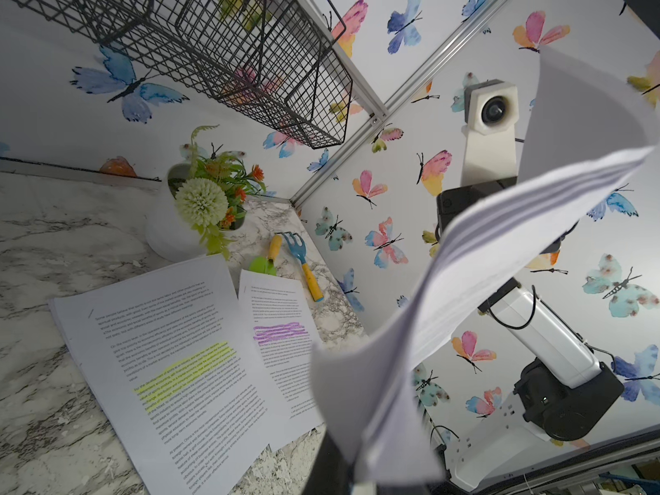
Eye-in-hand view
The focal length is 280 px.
Query: is the surface at 621,177 behind the surface at 376,214 depth-wise
(Y/N)
Result: N
Query: Let me know how far beyond the surface at 330,419 the surface at 70,272 sits along the viewing direction. A rough figure will do. Use a full sentence.
Result: The camera's distance to the surface at 70,272 is greater than its distance to the surface at 330,419 by 313 millimetres.
Query: Give me the depth of the surface at 404,218. A rough figure will do. Use a full sentence.
Result: The camera sees the surface at 404,218 at a depth of 854 millimetres.
